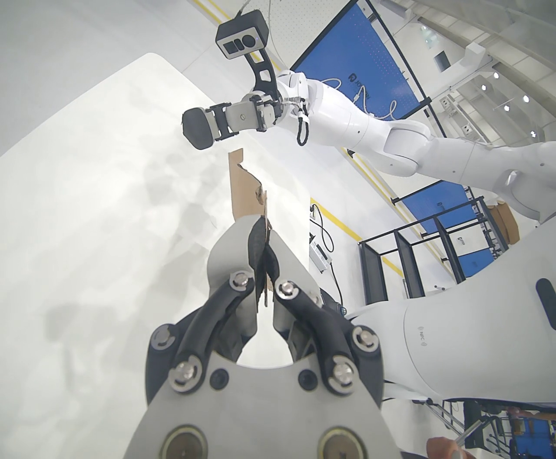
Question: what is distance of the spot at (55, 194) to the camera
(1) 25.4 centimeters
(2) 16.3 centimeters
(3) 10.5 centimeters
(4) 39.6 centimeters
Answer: 1

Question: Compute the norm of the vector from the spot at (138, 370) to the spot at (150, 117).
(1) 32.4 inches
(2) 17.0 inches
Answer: 2

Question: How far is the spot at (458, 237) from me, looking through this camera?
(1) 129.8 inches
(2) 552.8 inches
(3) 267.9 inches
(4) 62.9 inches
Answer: 1

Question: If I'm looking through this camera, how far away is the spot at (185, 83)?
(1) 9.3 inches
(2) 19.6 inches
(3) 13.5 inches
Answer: 2

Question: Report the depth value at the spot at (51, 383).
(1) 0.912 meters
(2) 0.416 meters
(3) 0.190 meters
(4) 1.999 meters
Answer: 3

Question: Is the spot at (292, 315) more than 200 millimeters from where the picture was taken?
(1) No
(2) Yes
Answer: 1

